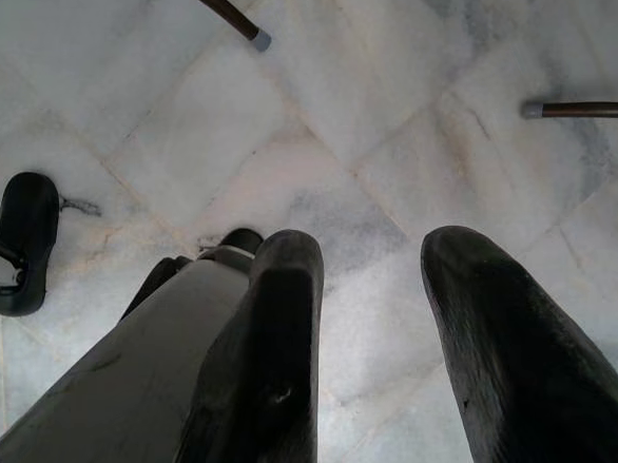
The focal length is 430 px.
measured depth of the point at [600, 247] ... 683 millimetres.
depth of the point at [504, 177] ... 655 millimetres.
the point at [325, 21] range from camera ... 607 millimetres.
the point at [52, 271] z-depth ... 602 millimetres.
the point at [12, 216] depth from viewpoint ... 560 millimetres.
